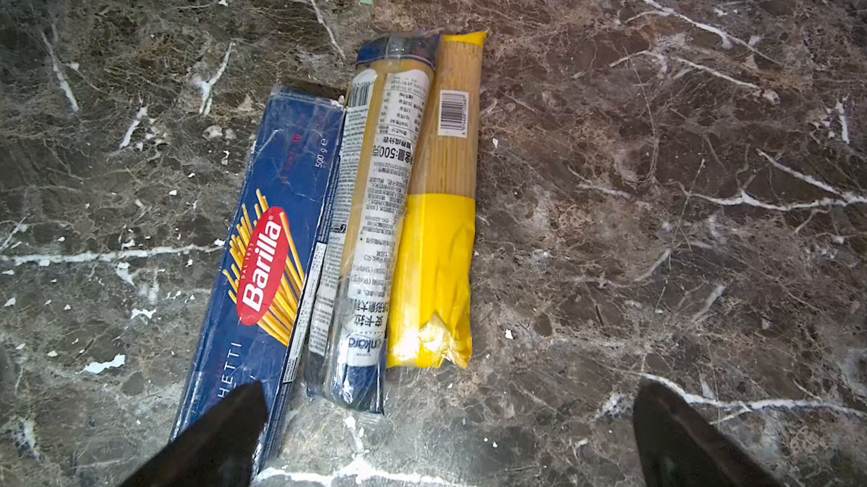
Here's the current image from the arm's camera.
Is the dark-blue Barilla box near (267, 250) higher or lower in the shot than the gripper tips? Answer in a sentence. In the shot, the dark-blue Barilla box near (267, 250) appears higher than the gripper tips.
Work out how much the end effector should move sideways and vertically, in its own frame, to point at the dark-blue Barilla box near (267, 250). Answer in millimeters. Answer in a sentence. The sideways and vertical offset from the gripper's axis to the dark-blue Barilla box near (267, 250) is 134 millimeters to the left and 78 millimeters down.
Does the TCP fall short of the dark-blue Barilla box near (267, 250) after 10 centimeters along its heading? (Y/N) Y
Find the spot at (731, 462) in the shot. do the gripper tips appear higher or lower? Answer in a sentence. The gripper tips are higher in the shot.
